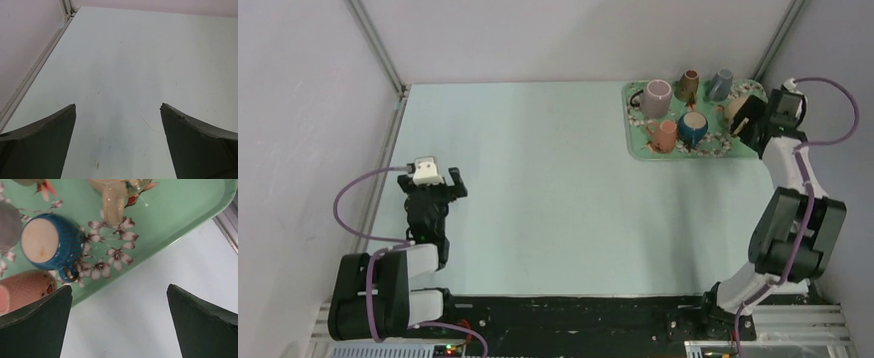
<question>Tell me how far into the scene pixel column 42, row 293 sits, measured from the camera. Answer in cm. Roughly is fine. Just the number.</question>
<answer>28</answer>
<question>Tell me how far into the scene the green flowered tray at column 192, row 216 sits, measured from the camera. Answer in cm. Roughly is fine. Just the number.</question>
<answer>25</answer>
<question>Tell me how far into the scene pixel column 70, row 203 sits, measured from the camera. Answer in cm. Roughly is fine. Just the number.</question>
<answer>30</answer>
<question>Tell me how far into the scene pixel column 71, row 252 sits, measured from the camera. Answer in cm. Roughly is fine. Just the number.</question>
<answer>26</answer>
<question>Tell me how far into the scene pixel column 111, row 305 sits, measured from the camera. Answer in cm. Roughly is fine. Just the number.</question>
<answer>30</answer>
<question>Tell me how far into the scene pixel column 103, row 344 sits, measured from the camera. Answer in cm. Roughly is fine. Just the number.</question>
<answer>30</answer>
<question>Out of pixel column 222, row 261 and pixel column 3, row 273, which is closer in?</question>
<answer>pixel column 222, row 261</answer>
<question>Measure pixel column 111, row 305 to the green flowered tray at column 192, row 216, straight line. Answer in cm. Roughly is fine. Just the number.</question>
<answer>18</answer>
